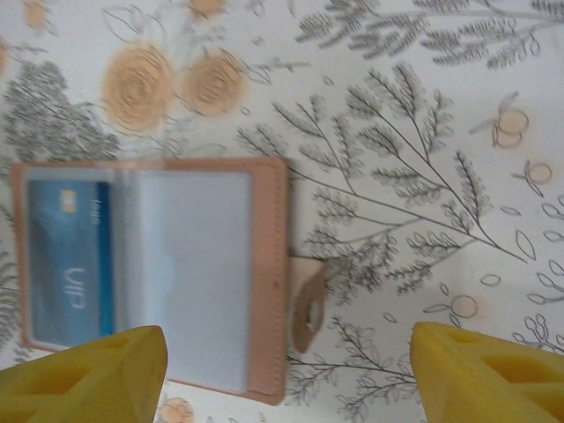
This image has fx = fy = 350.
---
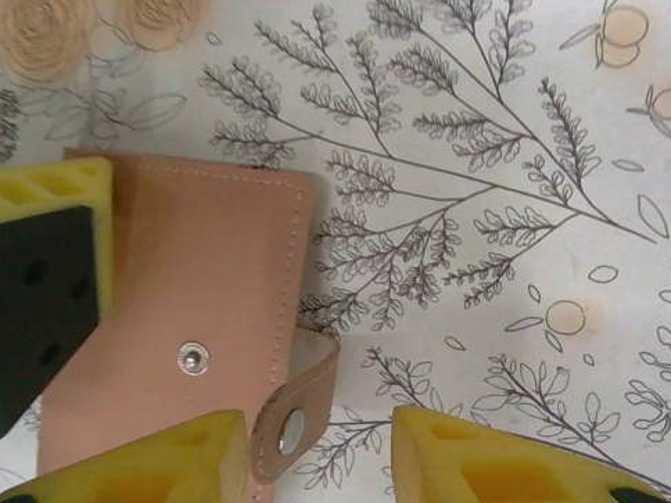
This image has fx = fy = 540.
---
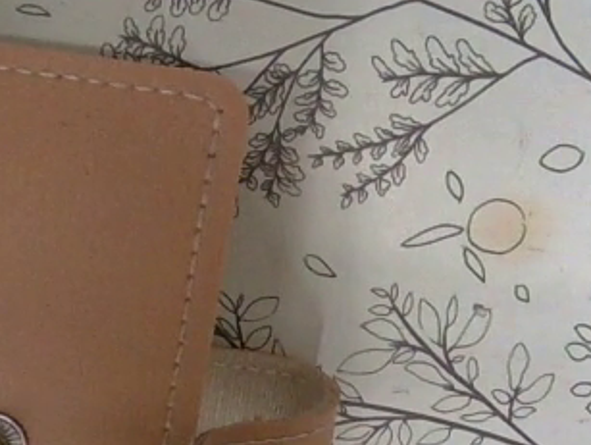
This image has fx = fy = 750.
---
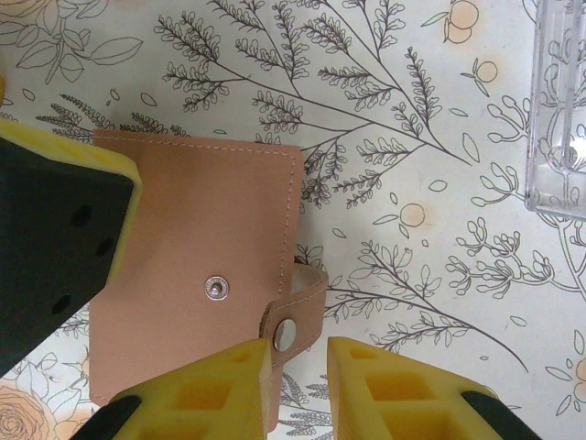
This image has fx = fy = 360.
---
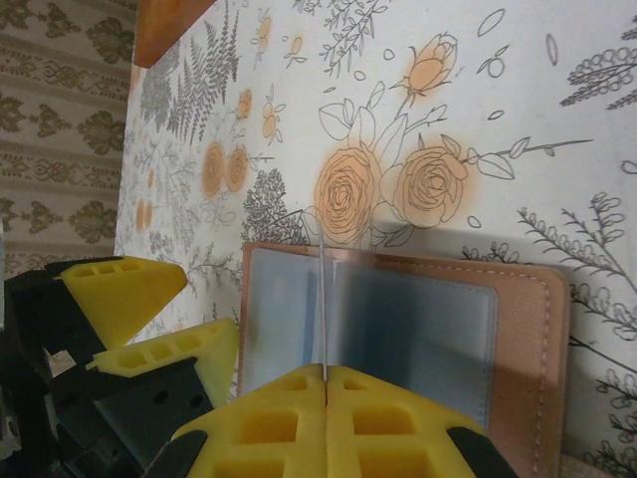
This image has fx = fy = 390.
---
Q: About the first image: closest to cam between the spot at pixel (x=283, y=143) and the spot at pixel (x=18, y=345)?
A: the spot at pixel (x=283, y=143)
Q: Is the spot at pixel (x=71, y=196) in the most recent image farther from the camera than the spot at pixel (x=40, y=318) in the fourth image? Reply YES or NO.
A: YES
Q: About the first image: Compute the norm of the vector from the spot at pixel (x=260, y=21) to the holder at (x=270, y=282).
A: 0.111 meters
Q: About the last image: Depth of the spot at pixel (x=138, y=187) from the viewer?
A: 0.459 meters
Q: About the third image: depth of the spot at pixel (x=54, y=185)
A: 0.090 meters
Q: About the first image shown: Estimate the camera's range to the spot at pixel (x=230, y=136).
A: 0.153 meters
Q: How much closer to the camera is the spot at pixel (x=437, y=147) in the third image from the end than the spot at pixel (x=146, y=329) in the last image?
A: 0.273 meters
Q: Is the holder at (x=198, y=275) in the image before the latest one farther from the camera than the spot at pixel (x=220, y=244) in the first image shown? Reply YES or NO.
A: NO
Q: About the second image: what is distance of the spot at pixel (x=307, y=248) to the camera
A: 0.150 meters
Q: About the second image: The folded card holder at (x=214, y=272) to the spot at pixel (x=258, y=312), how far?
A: 0.016 meters
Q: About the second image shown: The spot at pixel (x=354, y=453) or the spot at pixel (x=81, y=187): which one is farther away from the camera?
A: the spot at pixel (x=354, y=453)
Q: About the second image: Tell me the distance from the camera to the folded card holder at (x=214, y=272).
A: 0.142 meters
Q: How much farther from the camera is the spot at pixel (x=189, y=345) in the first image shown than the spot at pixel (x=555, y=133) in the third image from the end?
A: 0.037 meters
